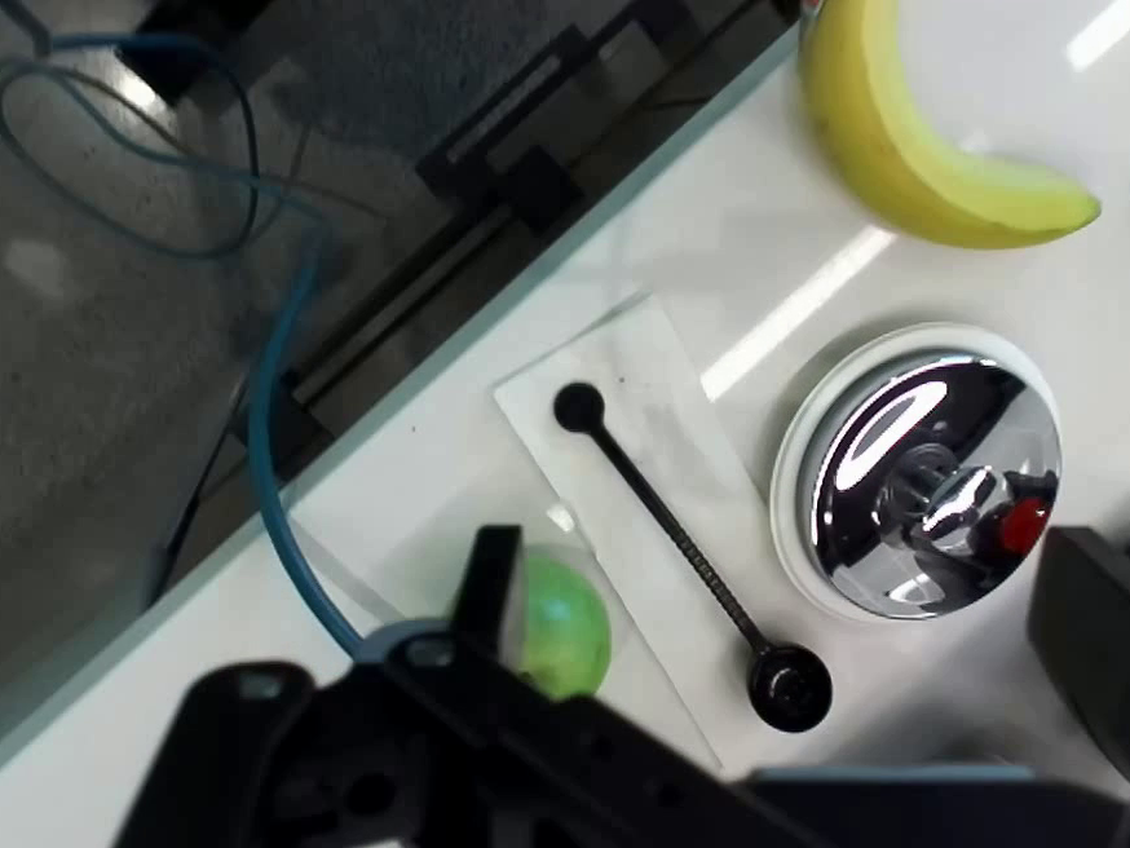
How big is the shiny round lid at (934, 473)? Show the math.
Real size ≈ 12.4 cm
Edge pixels: (838, 591), (1015, 374)
Size in the image = √((1015 − 838)² + (591 − 374)²) = 280 px
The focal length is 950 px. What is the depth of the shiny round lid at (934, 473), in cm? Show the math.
Distance = focal length × real size ÷ size in the image = 950 × 12.4 ÷ 280 = 42.1 cm
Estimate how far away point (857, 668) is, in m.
0.483
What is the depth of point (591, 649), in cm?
37.3
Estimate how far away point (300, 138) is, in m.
1.121
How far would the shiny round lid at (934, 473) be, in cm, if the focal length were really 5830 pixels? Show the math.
Distance = focal length × real size ÷ size in the image = 5830 × 12.4 ÷ 280 = 258.2 cm
